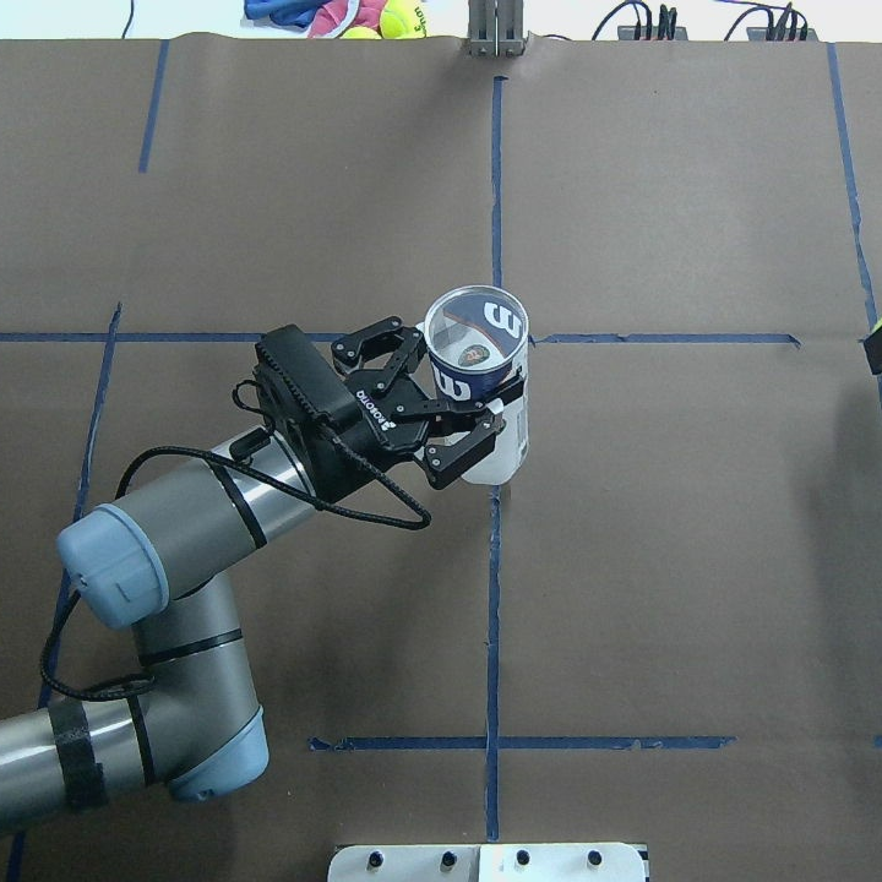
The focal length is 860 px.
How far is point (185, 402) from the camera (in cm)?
86.6
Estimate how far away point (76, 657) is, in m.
0.783
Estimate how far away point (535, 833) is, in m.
0.728
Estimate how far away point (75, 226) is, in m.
0.937
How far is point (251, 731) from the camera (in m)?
0.635
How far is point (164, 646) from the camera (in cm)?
61.9
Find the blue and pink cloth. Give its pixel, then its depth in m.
(322, 16), 1.169 m
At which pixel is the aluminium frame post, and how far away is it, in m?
(496, 27), 0.992 m
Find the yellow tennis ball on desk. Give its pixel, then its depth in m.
(397, 18), 1.115 m
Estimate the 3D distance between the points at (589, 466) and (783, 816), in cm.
35.5
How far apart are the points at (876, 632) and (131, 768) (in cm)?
63.2
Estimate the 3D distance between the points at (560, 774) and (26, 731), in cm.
41.5
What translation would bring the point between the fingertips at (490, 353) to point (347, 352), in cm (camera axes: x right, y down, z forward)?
-10.8, 0.2, -2.6
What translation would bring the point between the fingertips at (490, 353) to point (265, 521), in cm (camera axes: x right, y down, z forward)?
-14.6, 12.2, -10.7
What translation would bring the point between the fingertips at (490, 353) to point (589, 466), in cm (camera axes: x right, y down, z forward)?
9.3, 9.4, 17.6
